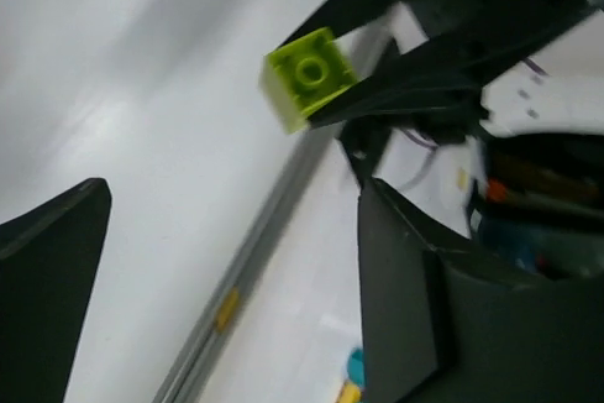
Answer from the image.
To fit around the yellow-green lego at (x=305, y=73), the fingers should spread 0.040 metres.
